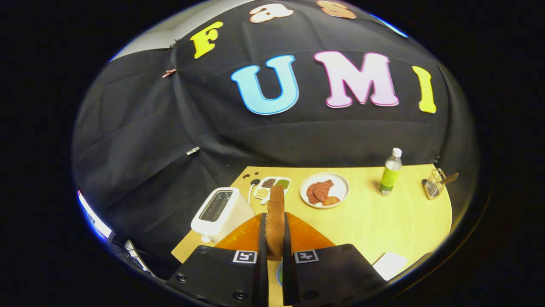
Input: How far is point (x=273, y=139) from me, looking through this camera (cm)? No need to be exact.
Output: Maybe 76 cm.
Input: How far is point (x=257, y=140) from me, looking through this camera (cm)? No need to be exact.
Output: Maybe 81 cm.
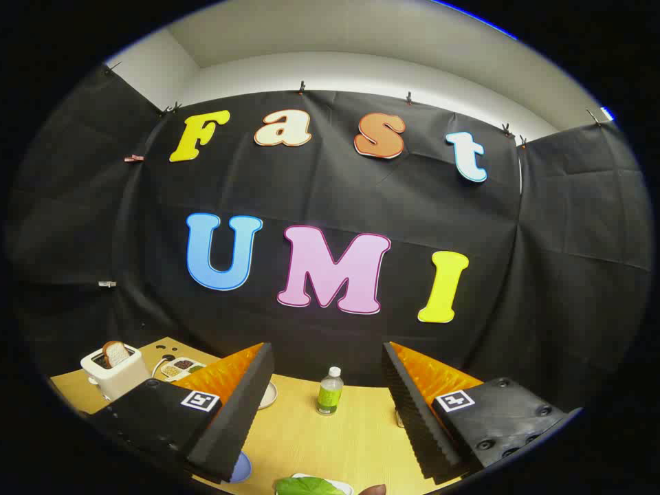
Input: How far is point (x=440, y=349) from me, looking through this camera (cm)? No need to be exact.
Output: Maybe 73 cm.
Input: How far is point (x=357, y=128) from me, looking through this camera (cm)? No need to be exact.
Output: Maybe 76 cm.
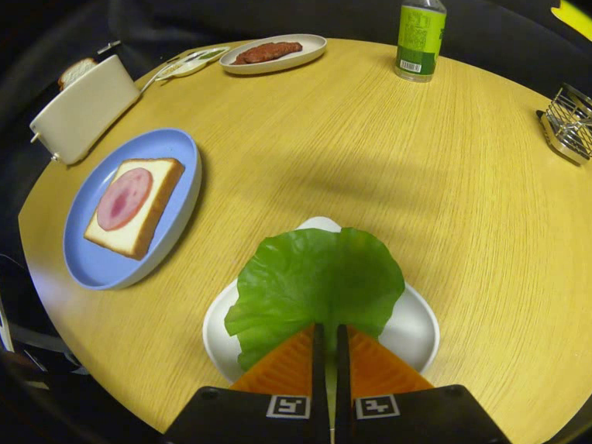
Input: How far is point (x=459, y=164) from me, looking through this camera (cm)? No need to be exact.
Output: Maybe 21 cm.
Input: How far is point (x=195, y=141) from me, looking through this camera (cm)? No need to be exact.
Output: Maybe 30 cm.
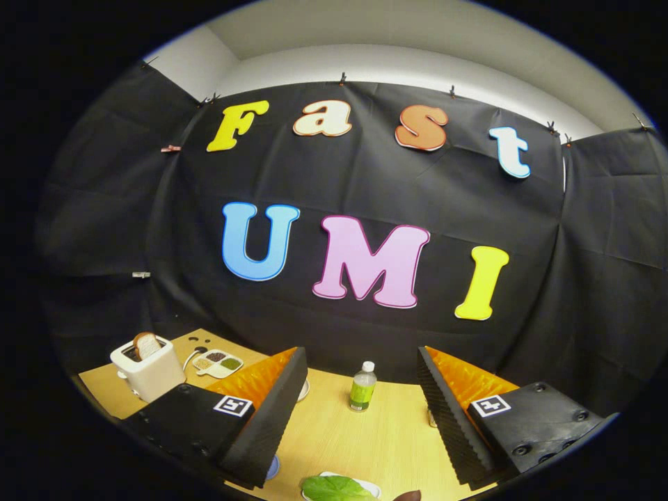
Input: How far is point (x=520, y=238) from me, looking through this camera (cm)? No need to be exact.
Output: Maybe 63 cm.
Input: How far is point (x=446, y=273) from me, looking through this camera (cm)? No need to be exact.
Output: Maybe 69 cm.
